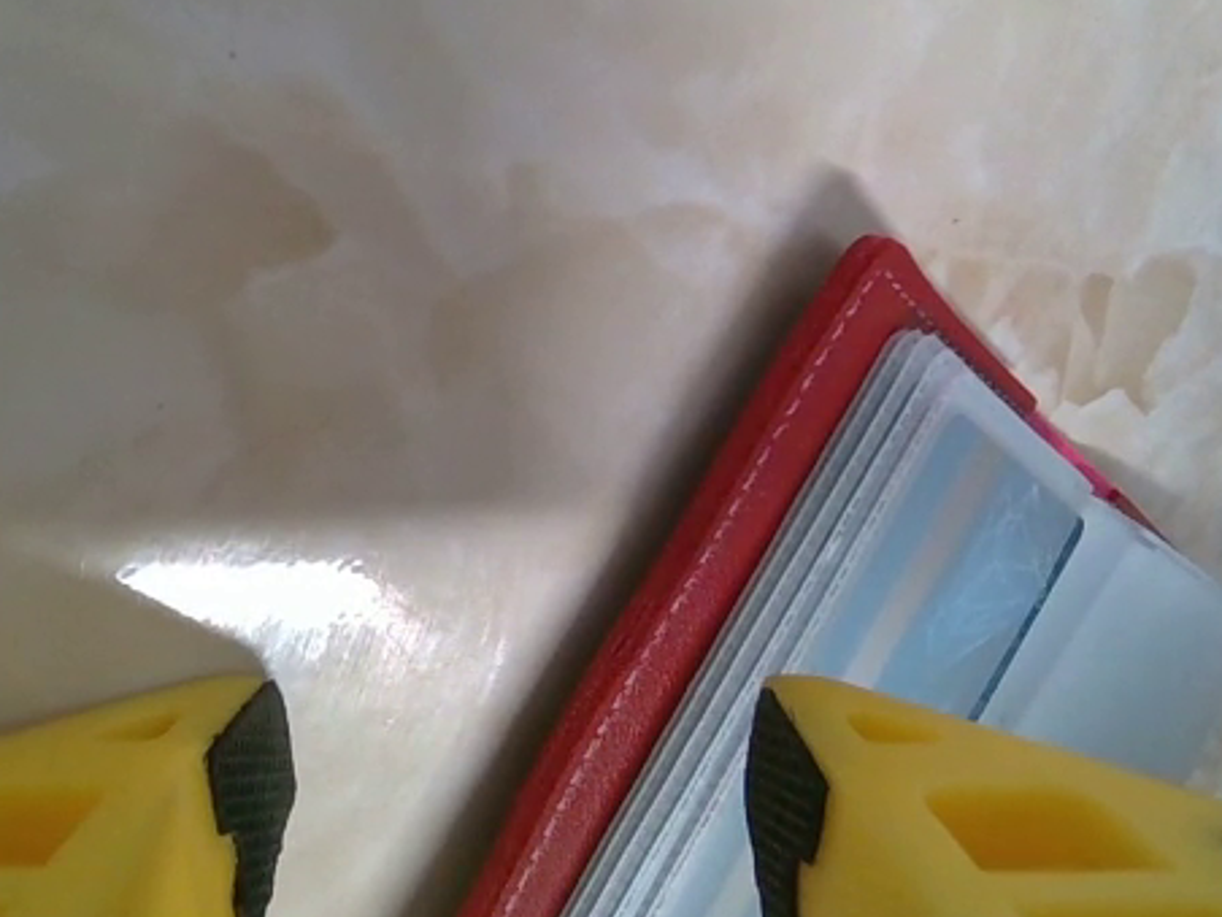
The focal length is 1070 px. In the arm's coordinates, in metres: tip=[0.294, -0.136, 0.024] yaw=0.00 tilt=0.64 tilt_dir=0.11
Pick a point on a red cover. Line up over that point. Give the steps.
Red cover: pixel (880, 296)
Where the gripper would land: (439, 650)
Gap right in the image: about 0.050 m
Gap up in the image: about 0.028 m
Image right, in the arm's axes = (cos(yaw), sin(yaw)) = (cos(0.00), sin(0.00)) = (1.000, 0.000)
Image up, in the arm's axes = (-sin(yaw), cos(yaw)) = (0.000, 1.000)
Move = gap right * image right + gap up * image up = 0.050 * (1.000, 0.000) + 0.028 * (0.000, 1.000) = (0.050, 0.028) m
New position = tip + move = (0.294, -0.136) + (0.050, 0.028) = (0.344, -0.108) m
Distance to move = sqrt(0.050^2 + 0.028^2) = 0.057 m
Lined up already (within 0.02 m)? 0.057 >= 0.02, so no
